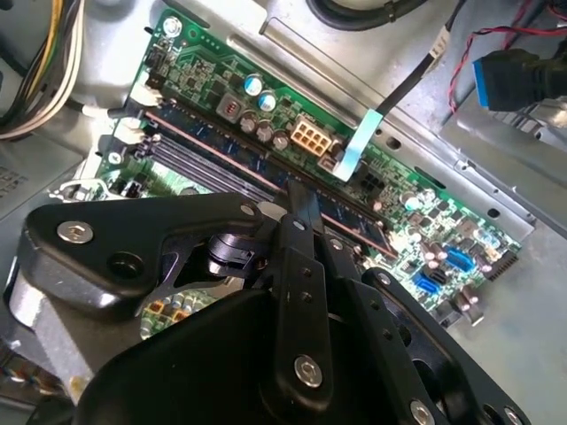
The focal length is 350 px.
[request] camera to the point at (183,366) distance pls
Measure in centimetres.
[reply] 6.1
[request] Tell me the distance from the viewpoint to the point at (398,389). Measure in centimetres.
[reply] 6.7
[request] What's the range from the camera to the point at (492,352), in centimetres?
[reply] 21.1
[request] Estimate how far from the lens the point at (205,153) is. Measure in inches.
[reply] 7.1
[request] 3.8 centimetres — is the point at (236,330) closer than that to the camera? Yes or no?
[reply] No.
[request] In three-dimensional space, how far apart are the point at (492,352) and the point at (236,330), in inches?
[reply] 8.0
